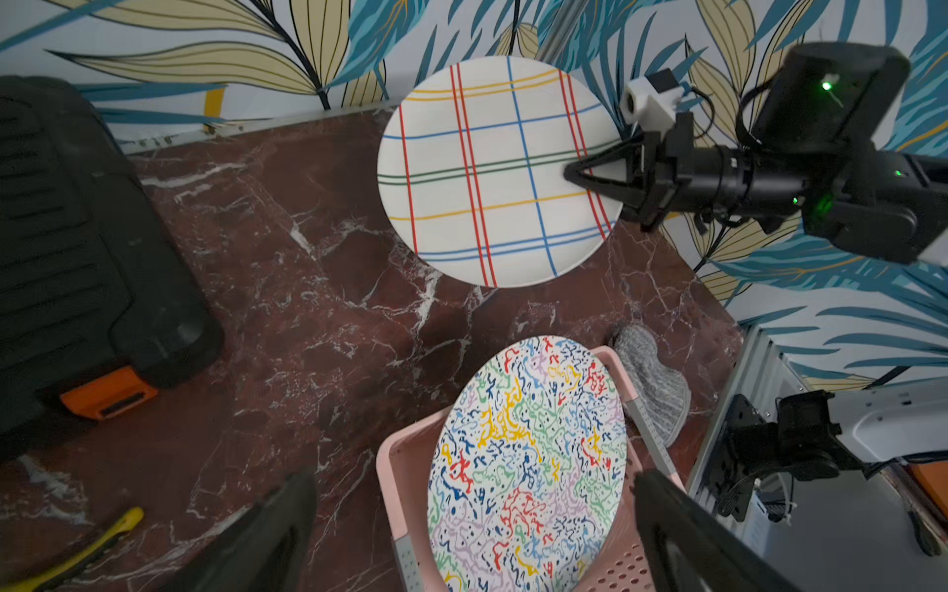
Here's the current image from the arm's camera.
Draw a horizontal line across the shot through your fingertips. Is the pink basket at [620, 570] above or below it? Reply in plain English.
The pink basket at [620, 570] appears below the fingertips in the shot.
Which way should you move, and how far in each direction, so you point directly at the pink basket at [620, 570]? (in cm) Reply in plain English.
Translate 15.3 centimeters right and 30.6 centimeters down.
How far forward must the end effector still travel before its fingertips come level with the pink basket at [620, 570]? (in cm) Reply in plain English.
About 12.3 centimeters.
